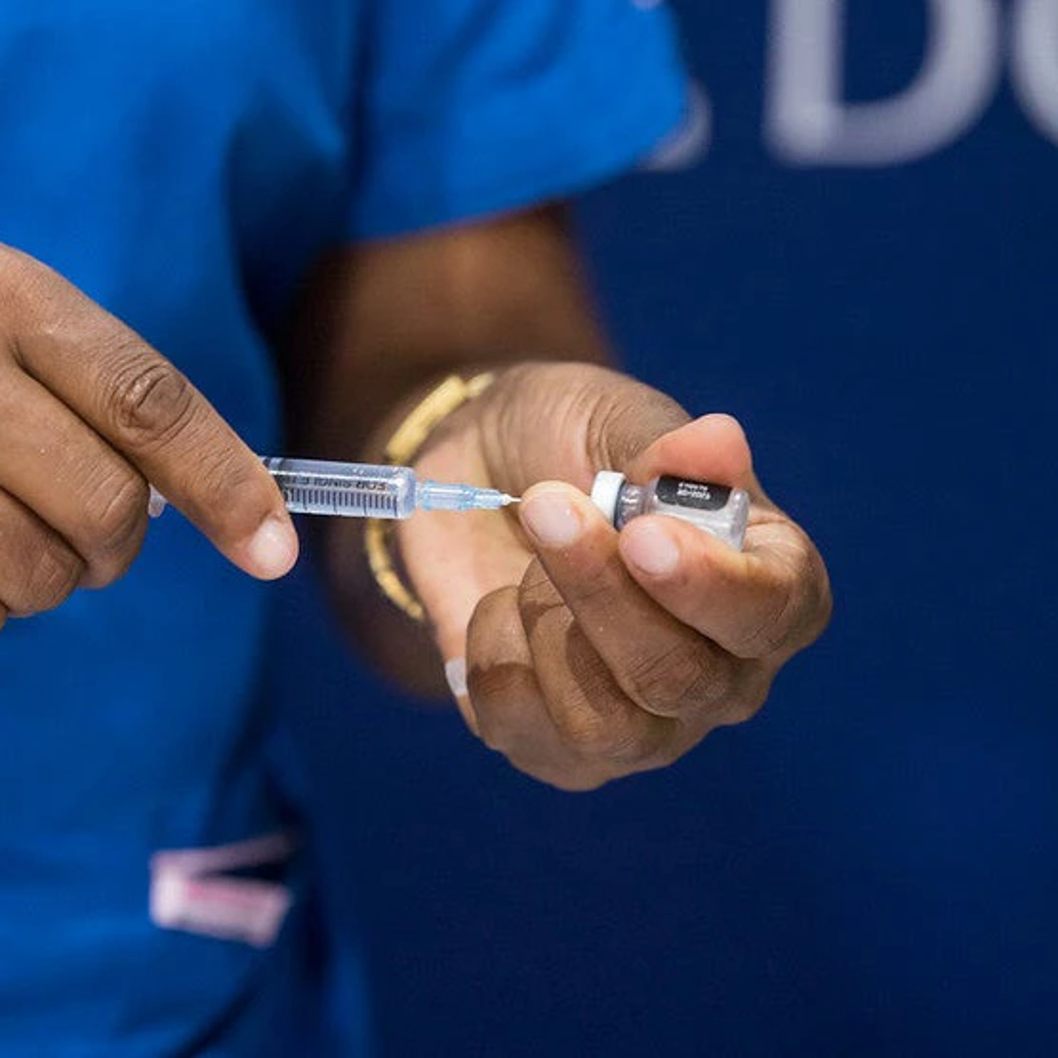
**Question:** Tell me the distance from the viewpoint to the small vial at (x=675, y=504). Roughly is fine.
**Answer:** 21 in.

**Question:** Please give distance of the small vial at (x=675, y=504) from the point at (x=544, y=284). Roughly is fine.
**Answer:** 8 in.

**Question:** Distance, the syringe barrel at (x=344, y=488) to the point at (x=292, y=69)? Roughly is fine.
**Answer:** 5 in.

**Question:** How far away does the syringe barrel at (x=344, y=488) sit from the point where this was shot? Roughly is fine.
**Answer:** 23 in.

